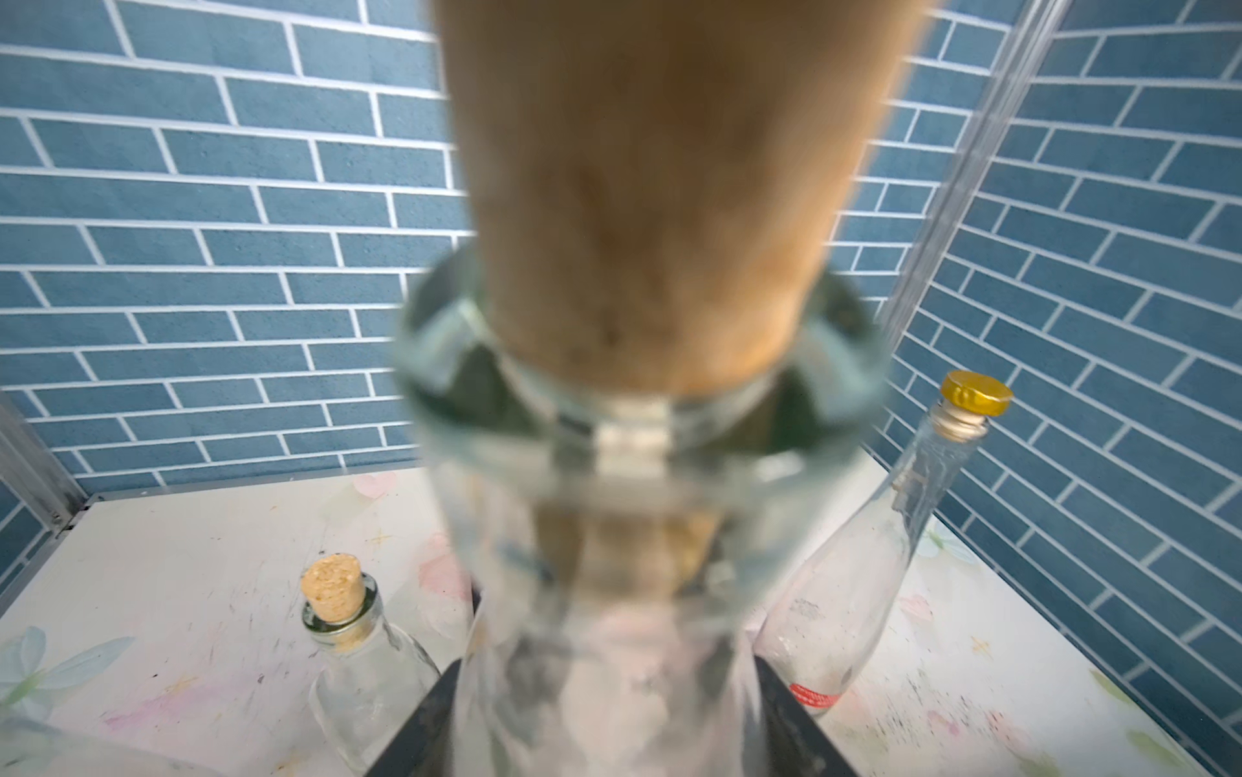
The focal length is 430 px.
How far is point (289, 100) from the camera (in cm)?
40.5
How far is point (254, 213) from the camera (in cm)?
44.6
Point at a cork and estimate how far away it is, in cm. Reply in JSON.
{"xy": [334, 589], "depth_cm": 18.2}
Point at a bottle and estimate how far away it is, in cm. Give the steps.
Pixel: (377, 678)
Edges: (311, 688), (395, 627)
Size in the image = sqrt((395 - 311)**2 + (688 - 627)**2) = 104 px
Actual size ~ 5.4 cm
Depth = focal length * actual size / size in the image = 430 * 5.4 / 104 = 22.3 cm
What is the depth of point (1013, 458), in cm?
58.5
